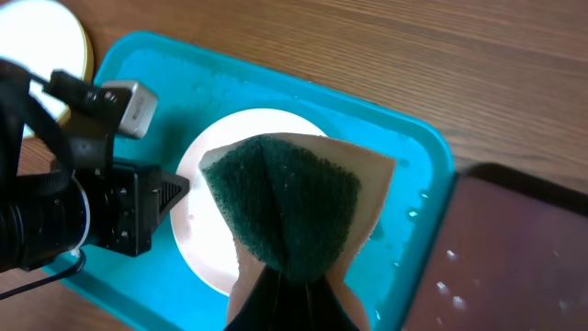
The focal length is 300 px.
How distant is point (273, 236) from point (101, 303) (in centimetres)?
33.9

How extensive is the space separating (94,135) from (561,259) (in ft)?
1.25

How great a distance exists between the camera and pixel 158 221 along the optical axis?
235 millimetres

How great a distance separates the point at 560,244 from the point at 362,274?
17.0 centimetres

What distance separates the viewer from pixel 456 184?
27.1 centimetres

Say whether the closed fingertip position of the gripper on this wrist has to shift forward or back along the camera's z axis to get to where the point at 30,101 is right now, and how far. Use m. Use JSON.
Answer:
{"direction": "forward", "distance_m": 0.047}

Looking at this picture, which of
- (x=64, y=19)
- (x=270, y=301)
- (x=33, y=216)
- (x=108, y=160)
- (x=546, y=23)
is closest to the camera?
(x=270, y=301)

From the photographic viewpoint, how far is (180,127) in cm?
33.3

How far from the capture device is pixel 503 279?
257 millimetres

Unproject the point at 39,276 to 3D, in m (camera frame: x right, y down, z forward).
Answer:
(-0.296, 0.132, 0.347)

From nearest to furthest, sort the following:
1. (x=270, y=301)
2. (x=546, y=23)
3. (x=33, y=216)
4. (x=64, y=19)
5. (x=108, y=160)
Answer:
(x=270, y=301)
(x=33, y=216)
(x=108, y=160)
(x=546, y=23)
(x=64, y=19)

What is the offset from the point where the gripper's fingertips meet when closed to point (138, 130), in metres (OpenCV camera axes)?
(-0.112, -0.060, 0.123)

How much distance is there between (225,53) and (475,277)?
1.107 ft

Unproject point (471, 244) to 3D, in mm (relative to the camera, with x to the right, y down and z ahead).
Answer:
(162, 72, 265)

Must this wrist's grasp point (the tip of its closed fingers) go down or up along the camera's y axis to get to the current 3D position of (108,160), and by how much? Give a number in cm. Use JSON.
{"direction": "up", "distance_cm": 3.7}

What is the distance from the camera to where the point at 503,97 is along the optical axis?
28.0cm

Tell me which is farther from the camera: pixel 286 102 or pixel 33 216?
pixel 286 102

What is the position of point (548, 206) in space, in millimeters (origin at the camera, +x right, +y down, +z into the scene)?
(224, 37, 258)

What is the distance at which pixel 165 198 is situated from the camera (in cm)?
27.5

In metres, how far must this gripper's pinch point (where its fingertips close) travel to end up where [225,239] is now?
0.22

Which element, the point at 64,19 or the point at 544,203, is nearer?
the point at 544,203

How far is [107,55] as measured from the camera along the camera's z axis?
35.7 centimetres

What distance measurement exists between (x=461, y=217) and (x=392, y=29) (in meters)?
0.20

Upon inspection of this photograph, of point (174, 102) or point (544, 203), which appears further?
point (174, 102)

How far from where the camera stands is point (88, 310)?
13.03 inches

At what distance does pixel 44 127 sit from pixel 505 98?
0.36 metres

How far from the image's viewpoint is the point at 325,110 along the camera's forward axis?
1.007 feet
